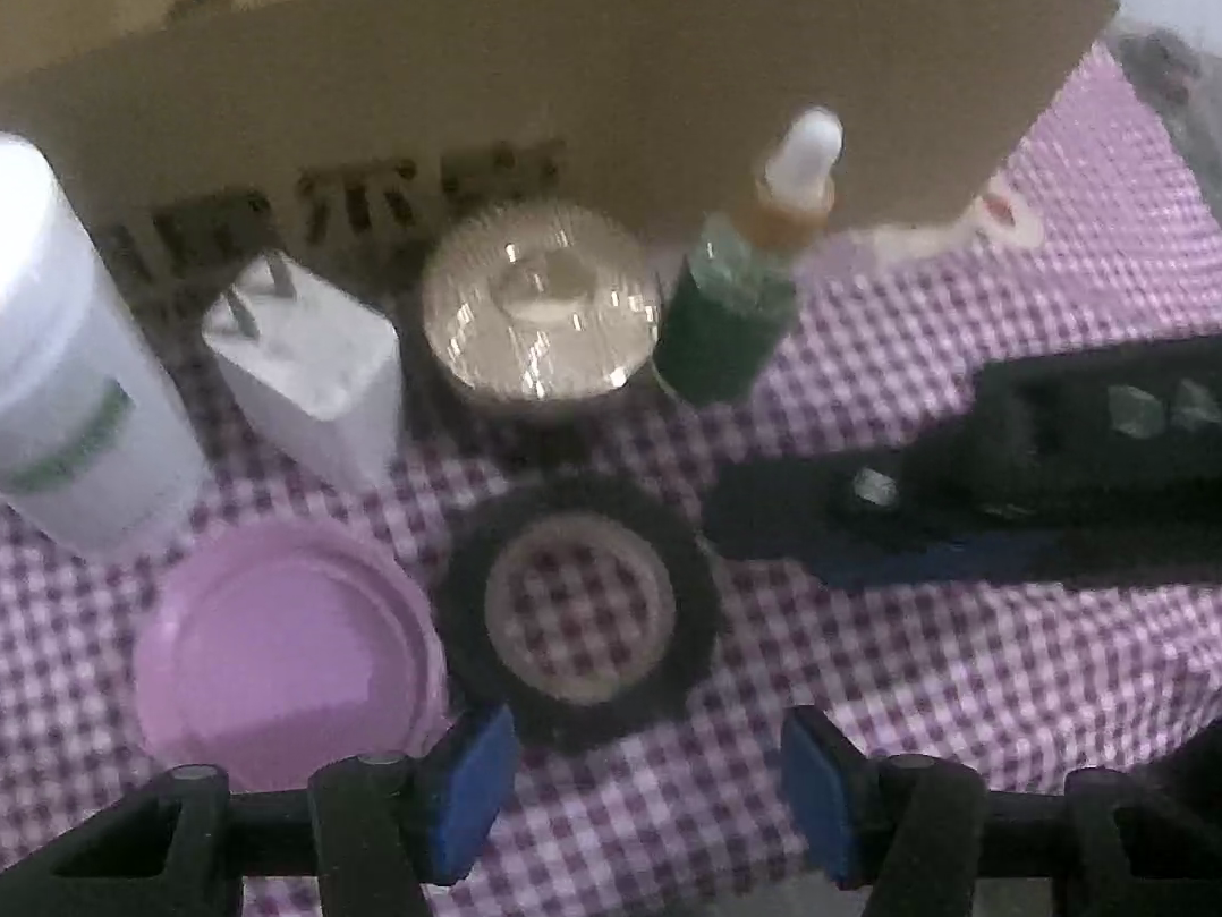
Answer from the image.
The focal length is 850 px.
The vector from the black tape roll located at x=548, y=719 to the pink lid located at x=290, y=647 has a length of 6.4 centimetres.
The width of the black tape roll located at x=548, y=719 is 6.5 centimetres.
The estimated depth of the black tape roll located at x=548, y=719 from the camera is 18.5 centimetres.
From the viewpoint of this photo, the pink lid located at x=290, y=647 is 18.7 centimetres away.
